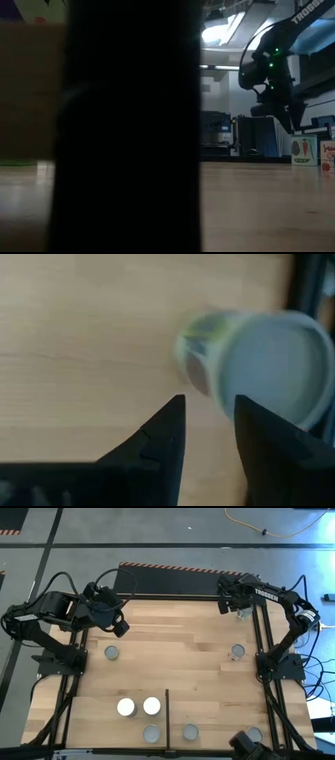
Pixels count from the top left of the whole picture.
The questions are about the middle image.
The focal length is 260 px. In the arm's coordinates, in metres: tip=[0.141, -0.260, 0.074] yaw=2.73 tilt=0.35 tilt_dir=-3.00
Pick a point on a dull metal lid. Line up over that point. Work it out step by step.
Dull metal lid: at (278, 371)
Spot straight below the gripper: (198, 389)
Gap right in the image ≈ 0.033 m
Gap up in the image ≈ 0.011 m
Image right, in the arm's axes = (cos(yaw), sin(yaw)) = (cos(2.73), sin(2.73)) = (-0.916, 0.400)
Image up, in the arm's axes = (-sin(yaw), cos(yaw)) = (-0.400, -0.916)
Move = gap right * image right + gap up * image up = 0.033 * (-0.916, 0.400) + 0.011 * (-0.400, -0.916) = (-0.035, 0.003) m
Goal = tip + move = (0.141, -0.260) + (-0.035, 0.003) = (0.106, -0.257) m
Distance to move = sqrt((-0.035)^2 + 0.003^2) = 0.035 m
Lined up already (within 0.02 m)? 0.035 >= 0.02, so no
